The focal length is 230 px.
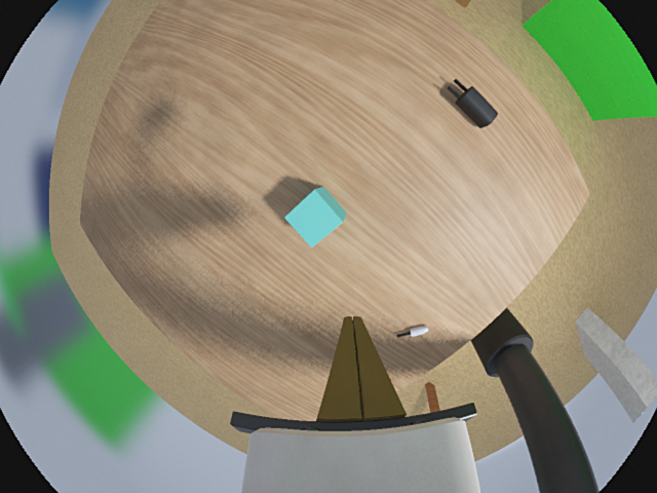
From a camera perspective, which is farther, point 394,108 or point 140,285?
point 140,285

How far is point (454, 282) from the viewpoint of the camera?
0.237 meters

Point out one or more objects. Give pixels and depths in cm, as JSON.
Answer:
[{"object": "charger", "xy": [474, 105], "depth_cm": 15.3}, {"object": "plug", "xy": [415, 332], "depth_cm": 25.4}, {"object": "block", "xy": [316, 216], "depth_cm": 19.1}]

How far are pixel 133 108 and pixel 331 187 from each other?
1.182ft

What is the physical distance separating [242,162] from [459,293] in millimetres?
295

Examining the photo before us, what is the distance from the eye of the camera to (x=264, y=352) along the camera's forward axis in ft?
1.038

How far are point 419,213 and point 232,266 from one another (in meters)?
0.232

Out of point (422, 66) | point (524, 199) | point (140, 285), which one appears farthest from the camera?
point (140, 285)

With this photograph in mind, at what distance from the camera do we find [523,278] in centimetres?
21.9

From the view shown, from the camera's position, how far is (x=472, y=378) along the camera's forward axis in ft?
4.633

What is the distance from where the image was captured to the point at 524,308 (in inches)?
45.87

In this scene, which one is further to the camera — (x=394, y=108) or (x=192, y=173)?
(x=192, y=173)

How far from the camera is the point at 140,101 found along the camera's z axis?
0.220m

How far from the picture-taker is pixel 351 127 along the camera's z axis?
0.204 meters

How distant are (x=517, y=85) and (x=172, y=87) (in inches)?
17.39

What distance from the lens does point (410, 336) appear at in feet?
0.878

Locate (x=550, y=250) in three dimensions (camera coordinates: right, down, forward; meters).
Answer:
(0.296, 0.005, 0.200)

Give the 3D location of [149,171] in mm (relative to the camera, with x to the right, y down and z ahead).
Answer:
(-268, -113, 253)
